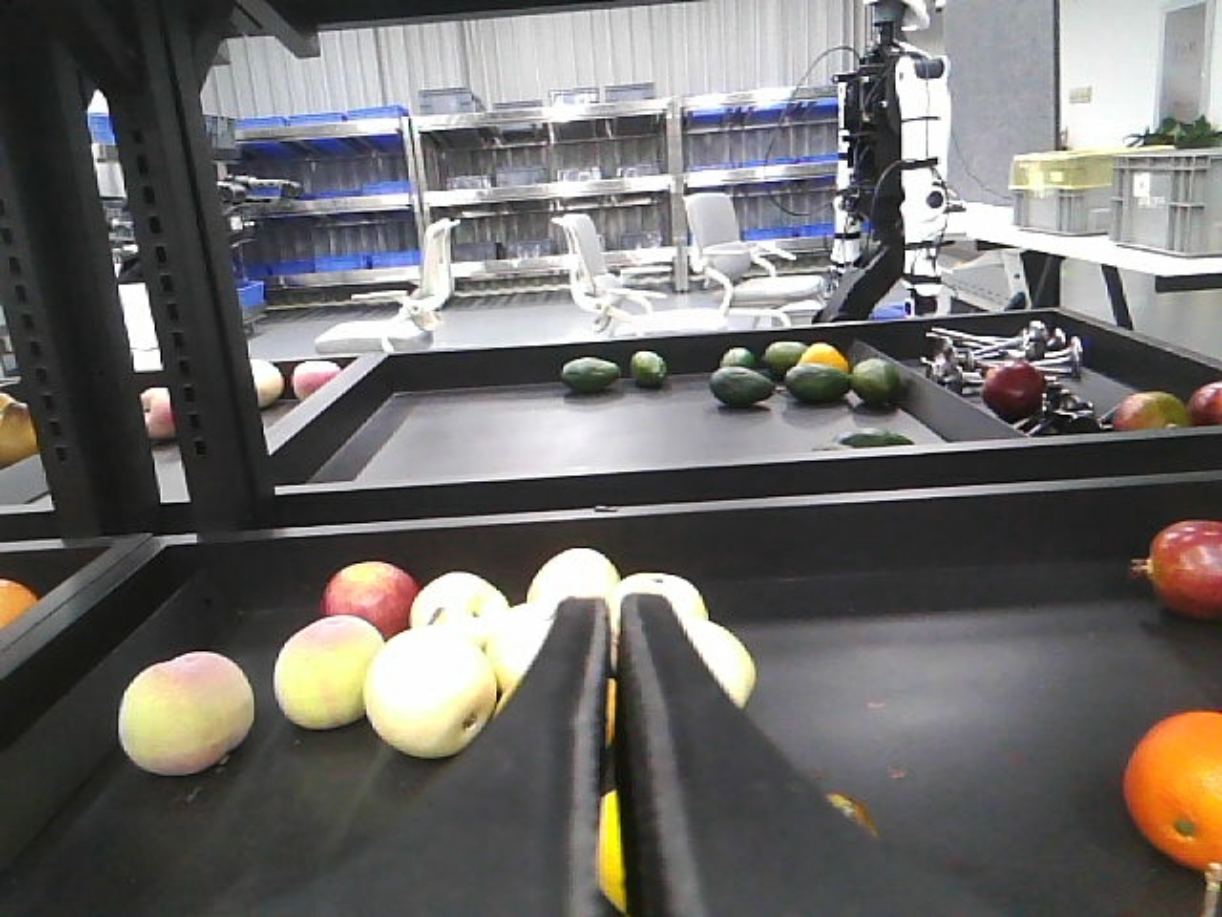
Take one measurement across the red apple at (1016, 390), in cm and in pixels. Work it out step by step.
Actual size: about 7.6 cm
Edges: (992, 369), (1038, 409)
Apparent size = sqrt((1038 - 992)^2 + (409 - 369)^2) = 61 px
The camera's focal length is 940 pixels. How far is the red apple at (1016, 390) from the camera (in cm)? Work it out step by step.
Depth = focal length * actual size / apparent size = 940 * 7.6 / 61 = 117.1 cm
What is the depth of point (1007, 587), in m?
0.803
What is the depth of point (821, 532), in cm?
83.8
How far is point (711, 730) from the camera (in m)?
0.084
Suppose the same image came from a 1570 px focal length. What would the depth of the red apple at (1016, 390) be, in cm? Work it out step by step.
Depth = focal length * actual size / apparent size = 1570 * 7.6 / 61 = 195.6 cm
